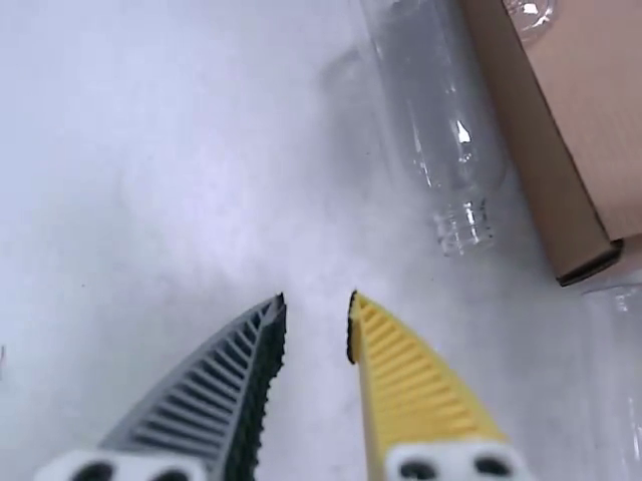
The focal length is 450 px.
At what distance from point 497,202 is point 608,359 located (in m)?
0.069

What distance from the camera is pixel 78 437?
0.192 metres

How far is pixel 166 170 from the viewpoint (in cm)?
22.6

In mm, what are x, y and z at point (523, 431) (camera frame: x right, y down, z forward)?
(70, 66, 159)

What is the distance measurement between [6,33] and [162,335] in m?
0.233

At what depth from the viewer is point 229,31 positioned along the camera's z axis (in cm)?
24.5

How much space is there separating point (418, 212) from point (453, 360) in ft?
0.201

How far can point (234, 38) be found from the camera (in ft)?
0.798

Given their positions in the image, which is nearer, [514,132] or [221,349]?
[221,349]

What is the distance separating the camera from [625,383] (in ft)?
0.517

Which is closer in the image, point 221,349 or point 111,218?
point 221,349

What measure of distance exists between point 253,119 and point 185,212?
57 mm

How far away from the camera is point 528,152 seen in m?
0.166

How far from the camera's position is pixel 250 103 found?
228 millimetres

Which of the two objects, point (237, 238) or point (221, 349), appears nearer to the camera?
point (221, 349)

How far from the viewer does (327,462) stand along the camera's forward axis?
169mm

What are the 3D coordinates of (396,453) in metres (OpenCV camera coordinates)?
(0.013, 0.037, 0.079)

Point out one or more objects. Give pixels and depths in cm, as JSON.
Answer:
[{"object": "topless bottle", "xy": [432, 109], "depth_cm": 20.5}]
